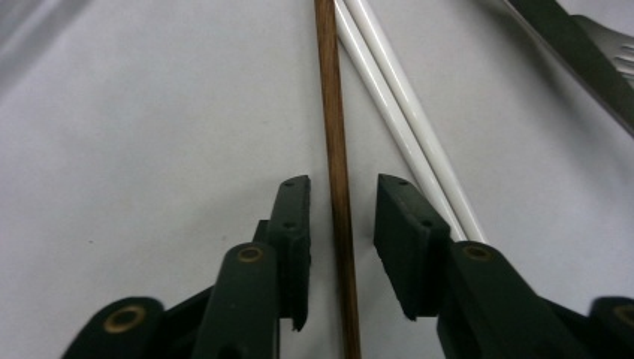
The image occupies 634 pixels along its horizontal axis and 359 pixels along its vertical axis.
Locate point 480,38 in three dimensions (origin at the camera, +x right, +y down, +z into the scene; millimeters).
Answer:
(63, -54, 124)

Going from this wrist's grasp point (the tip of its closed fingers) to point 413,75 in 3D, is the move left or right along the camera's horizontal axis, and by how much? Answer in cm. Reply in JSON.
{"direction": "right", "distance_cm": 2.6}

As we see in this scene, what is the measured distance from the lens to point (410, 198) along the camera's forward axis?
82 mm

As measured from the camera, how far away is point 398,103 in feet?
0.393

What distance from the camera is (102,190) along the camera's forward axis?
0.350 feet

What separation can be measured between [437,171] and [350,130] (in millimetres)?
35

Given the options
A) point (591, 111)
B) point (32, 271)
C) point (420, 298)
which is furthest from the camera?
point (591, 111)

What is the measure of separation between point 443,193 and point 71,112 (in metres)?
0.131

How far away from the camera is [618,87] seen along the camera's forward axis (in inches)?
4.31

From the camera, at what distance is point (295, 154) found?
11.3 cm

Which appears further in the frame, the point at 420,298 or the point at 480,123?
the point at 480,123

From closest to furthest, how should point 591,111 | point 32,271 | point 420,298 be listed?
1. point 420,298
2. point 32,271
3. point 591,111

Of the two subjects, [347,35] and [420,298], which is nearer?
[420,298]

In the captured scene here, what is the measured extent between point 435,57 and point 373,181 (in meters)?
0.053

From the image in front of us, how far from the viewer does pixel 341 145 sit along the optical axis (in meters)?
0.112

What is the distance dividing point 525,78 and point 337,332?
117 mm

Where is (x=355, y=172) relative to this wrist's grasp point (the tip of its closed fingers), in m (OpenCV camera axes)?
(0.004, -0.010, 0.001)

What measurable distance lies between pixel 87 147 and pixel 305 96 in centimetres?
7.5

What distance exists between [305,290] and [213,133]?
6.5 cm

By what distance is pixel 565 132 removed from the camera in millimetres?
123

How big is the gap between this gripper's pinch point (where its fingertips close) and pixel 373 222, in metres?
0.012

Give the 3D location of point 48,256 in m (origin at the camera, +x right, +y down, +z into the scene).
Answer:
(-0.086, 0.025, 0.103)

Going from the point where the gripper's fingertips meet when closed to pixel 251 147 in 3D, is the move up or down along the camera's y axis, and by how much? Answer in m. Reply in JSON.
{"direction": "up", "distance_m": 0.019}

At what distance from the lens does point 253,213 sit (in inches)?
4.35

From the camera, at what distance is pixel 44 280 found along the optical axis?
10.3cm

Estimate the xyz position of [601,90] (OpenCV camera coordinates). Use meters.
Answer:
(0.098, -0.031, 0.110)
